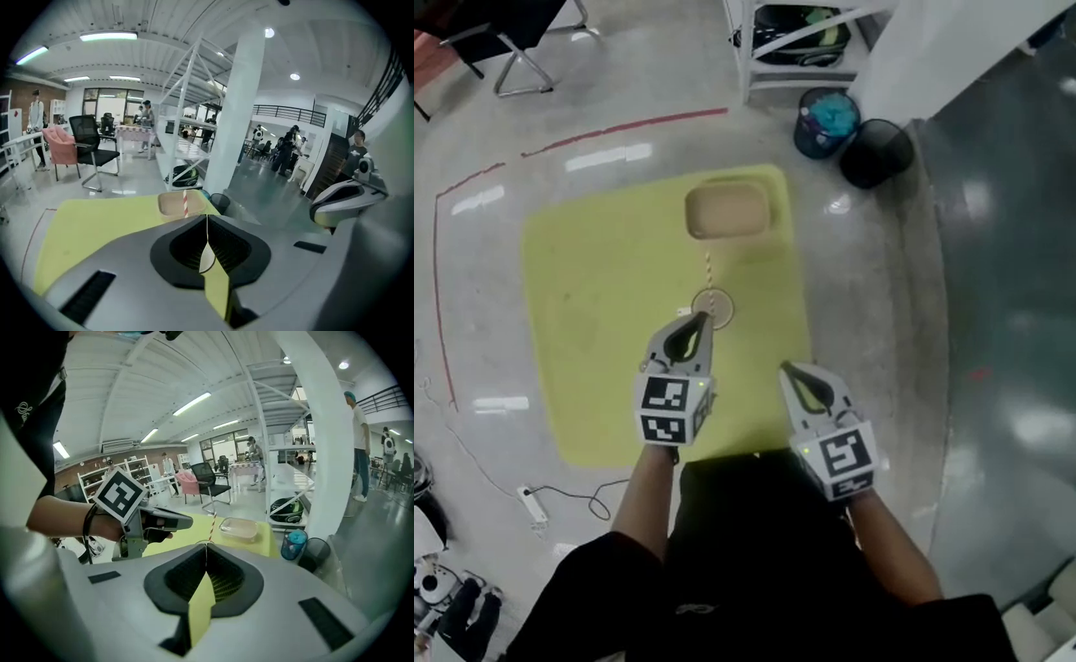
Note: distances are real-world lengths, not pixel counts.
Euclidean the point at (134, 199)–the point at (176, 104)	2.38 m
more remote of the point at (152, 152) and the point at (178, 143)	The point at (152, 152)
real distance the point at (133, 189) to the point at (178, 143)	1.07 m
closer to camera (the point at (134, 199) vs the point at (169, 183))	The point at (134, 199)
the point at (133, 189) distance to camera	1.27 m
